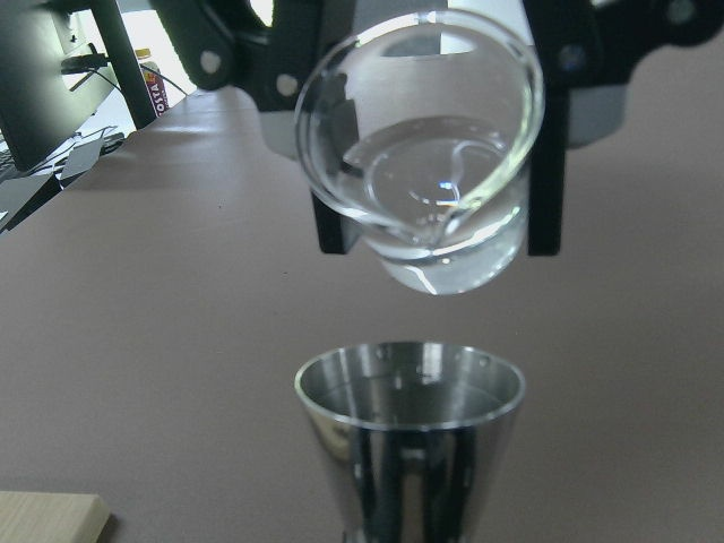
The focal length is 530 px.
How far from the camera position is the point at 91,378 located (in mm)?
367

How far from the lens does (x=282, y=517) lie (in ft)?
0.872

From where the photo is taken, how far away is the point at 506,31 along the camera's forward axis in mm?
107

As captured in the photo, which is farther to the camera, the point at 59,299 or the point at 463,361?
the point at 59,299

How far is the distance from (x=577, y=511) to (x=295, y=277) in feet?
0.904

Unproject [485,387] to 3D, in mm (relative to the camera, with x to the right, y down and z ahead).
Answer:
(30, 28, 128)

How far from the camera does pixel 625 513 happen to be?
24.9 centimetres

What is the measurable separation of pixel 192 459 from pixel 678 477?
0.258 m

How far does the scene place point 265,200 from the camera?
1.902 feet

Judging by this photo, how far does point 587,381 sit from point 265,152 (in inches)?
20.68

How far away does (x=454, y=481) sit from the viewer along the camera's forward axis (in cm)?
10.6

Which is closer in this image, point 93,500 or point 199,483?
point 93,500

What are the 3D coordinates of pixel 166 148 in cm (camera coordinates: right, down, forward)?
(-28.4, -18.3, 76.4)

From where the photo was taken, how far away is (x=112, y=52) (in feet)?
2.753

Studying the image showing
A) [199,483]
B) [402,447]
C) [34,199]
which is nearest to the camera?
[402,447]

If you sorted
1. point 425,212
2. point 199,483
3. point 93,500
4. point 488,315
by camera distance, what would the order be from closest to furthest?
point 425,212 → point 93,500 → point 199,483 → point 488,315

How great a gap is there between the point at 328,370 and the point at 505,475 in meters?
0.188

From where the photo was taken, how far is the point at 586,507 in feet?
0.833

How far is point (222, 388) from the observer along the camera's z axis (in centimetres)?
34.7

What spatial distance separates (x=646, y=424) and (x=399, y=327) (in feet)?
0.538

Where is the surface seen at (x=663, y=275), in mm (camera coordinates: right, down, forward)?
(227, 1, 397)

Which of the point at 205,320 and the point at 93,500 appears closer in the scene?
the point at 93,500
